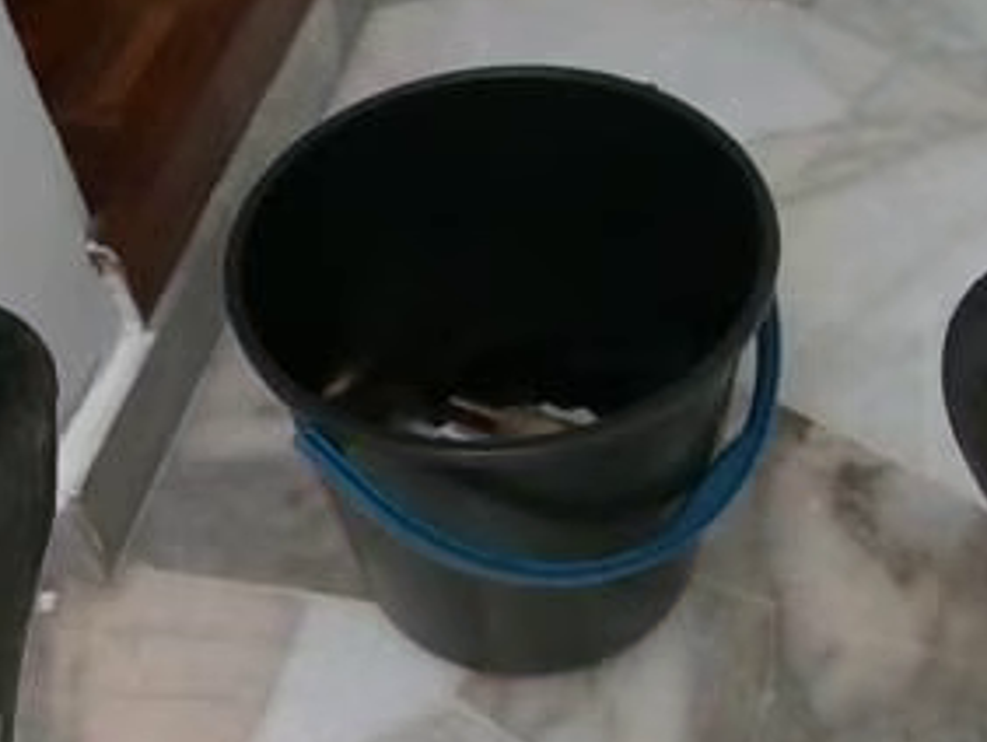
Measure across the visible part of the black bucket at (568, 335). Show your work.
Actual span: about 26.5 cm
Opposite edges: (318, 467), (774, 228)
Span in the image = sqrt((774 - 318)^2 + (467 - 228)^2) = 515 px
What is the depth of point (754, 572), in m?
0.91
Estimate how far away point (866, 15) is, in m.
1.27
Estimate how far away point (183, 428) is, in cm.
105.3
